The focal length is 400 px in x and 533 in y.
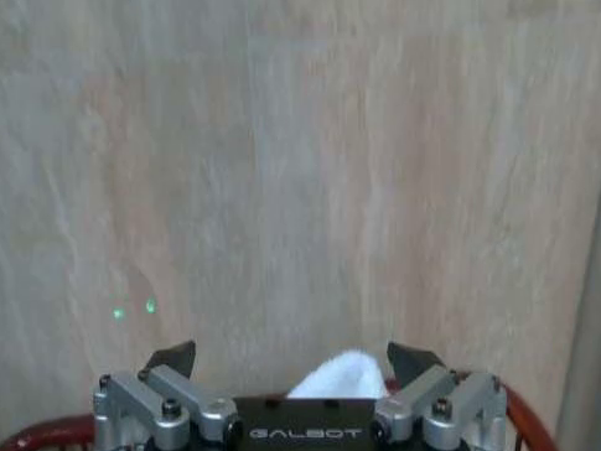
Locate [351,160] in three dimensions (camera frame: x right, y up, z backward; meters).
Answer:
(0.034, 0.033, -0.275)

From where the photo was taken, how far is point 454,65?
263mm

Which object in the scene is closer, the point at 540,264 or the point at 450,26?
the point at 450,26

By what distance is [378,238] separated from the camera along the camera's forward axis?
293 millimetres

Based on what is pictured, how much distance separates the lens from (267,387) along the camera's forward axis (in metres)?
0.322

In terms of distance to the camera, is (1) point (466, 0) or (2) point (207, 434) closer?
(2) point (207, 434)

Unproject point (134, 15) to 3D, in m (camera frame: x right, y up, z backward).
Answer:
(-0.100, 0.095, -0.235)

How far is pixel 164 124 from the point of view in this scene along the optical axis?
0.836 ft

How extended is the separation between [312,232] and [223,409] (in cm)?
16.9

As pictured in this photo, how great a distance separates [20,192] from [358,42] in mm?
237

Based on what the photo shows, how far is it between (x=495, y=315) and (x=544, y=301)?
3.7 centimetres

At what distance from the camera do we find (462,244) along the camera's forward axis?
0.988 feet

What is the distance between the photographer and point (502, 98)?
0.273 m

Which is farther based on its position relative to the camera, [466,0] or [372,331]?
[372,331]

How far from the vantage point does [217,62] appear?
24.8 centimetres

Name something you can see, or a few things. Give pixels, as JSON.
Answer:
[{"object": "white towel", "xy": [340, 373]}]

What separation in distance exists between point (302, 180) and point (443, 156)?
96 mm

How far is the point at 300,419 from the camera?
13.4 cm
